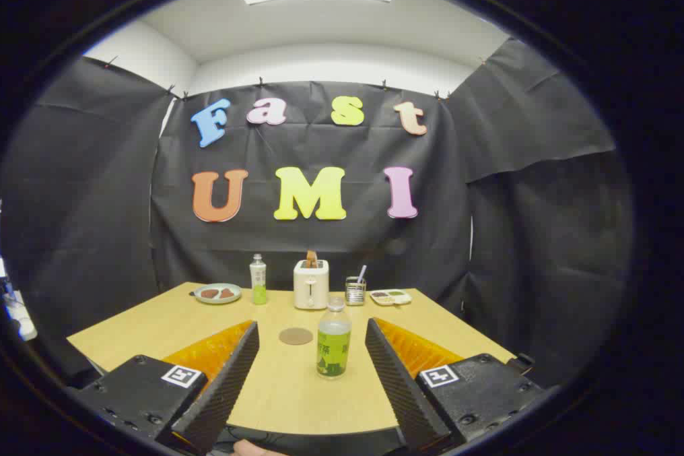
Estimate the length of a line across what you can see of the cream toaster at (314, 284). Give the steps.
Actual size ~ 12.3 cm
Edge pixels: (293, 284), (328, 284)
Size in pixels = 328 - 293 = 35 px
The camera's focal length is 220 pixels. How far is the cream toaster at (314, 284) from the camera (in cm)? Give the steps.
Distance from the camera = focal length * actual size / size in pixels = 220 * 12.3 / 35 = 77.3 cm
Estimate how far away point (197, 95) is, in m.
1.047
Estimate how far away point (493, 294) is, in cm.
79.6
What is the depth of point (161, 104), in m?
0.885
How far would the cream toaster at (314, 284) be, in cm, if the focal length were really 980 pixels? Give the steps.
Distance from the camera = focal length * actual size / size in pixels = 980 * 12.3 / 35 = 344.4 cm
